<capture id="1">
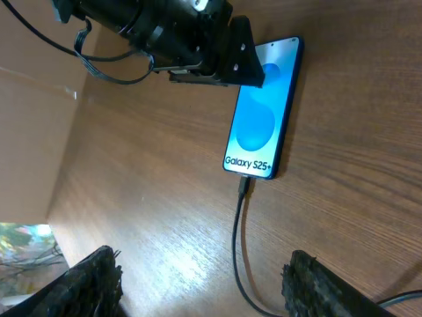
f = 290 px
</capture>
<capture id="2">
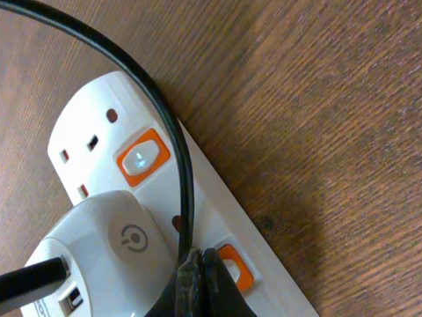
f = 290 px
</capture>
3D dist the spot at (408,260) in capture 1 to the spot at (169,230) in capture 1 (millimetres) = 291
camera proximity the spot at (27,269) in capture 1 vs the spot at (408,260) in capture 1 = spot at (408,260) in capture 1
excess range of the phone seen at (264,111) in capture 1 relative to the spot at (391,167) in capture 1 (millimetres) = 92
